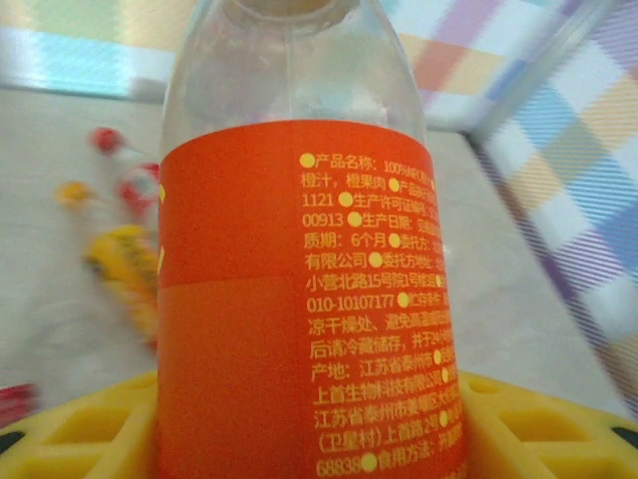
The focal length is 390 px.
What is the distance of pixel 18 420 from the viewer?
26.4 centimetres

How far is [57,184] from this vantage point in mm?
436

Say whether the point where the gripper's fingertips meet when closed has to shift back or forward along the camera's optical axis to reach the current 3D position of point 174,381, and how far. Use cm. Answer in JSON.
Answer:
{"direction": "back", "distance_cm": 3.4}

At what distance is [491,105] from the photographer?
792 millimetres

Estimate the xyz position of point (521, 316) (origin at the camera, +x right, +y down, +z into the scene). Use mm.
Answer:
(317, 116, 591)

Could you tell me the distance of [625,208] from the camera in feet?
2.046

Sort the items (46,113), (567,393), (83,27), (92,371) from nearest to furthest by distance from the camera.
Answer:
(92,371) < (83,27) < (46,113) < (567,393)

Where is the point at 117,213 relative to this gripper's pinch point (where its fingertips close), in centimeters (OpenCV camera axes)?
(-19.6, -6.3, 29.5)

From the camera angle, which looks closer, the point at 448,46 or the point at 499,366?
the point at 499,366

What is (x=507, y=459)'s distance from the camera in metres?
0.062

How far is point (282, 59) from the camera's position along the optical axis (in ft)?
0.202

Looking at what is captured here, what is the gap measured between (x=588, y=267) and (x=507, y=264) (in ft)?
0.527

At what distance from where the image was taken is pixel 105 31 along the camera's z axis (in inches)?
18.22

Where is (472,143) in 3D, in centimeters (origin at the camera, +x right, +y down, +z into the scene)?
(34.6, -21.2, 84.9)

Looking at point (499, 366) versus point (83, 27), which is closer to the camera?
point (83, 27)

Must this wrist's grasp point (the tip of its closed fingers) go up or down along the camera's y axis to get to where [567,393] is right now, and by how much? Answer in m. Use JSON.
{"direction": "down", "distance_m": 0.179}

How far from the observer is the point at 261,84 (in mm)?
60

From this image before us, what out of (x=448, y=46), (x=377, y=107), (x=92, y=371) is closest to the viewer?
(x=377, y=107)

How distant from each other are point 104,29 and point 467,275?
58.7 cm

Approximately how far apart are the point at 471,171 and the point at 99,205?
2.125 feet

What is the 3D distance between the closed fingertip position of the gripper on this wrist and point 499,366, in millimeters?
516

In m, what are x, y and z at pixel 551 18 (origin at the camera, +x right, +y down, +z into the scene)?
(0.399, -0.372, 0.648)

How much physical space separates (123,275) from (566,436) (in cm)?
35.8

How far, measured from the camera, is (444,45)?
2.065 feet

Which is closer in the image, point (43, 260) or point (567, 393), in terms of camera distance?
point (43, 260)

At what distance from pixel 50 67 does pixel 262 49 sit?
1.818 feet
